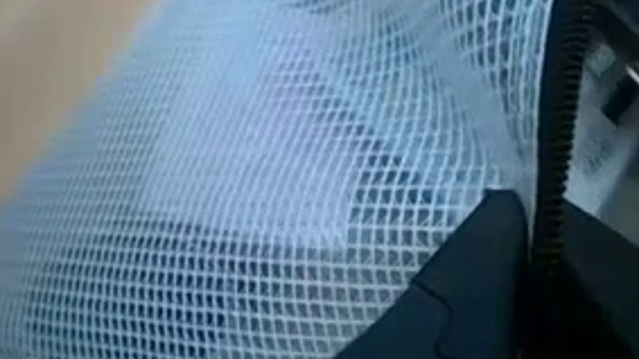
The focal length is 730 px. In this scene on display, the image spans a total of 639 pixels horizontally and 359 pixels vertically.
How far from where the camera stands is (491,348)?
0.202 ft

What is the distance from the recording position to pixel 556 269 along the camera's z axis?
80 mm

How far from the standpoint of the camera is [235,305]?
0.13 m

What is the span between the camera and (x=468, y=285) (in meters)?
0.07

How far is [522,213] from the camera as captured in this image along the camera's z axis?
3.60 inches

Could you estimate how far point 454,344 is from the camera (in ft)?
0.20

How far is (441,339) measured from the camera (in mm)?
63

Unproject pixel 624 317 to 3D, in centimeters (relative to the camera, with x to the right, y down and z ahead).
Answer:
(2.8, 1.3, 6.4)

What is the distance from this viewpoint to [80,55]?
31.9 centimetres

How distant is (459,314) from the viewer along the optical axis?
6.7 cm
